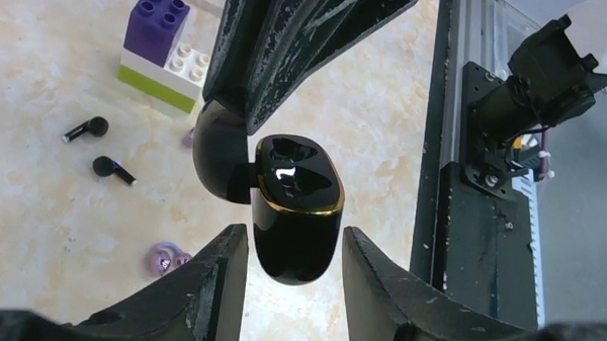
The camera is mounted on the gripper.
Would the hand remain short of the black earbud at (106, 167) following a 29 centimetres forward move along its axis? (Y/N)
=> N
